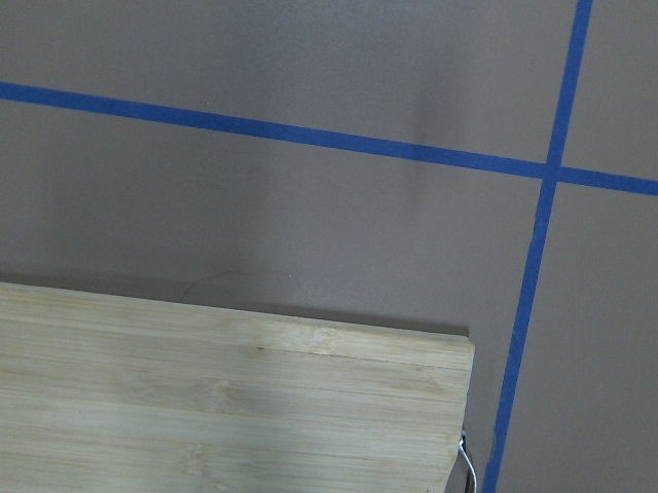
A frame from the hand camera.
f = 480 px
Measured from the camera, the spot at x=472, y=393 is 33 cm away.
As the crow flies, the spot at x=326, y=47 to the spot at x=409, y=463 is 28 cm.
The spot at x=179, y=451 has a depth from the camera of 31 cm.
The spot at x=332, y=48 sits 30 cm from the camera.
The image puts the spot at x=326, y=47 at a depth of 30 cm.
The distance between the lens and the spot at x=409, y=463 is 32 cm.
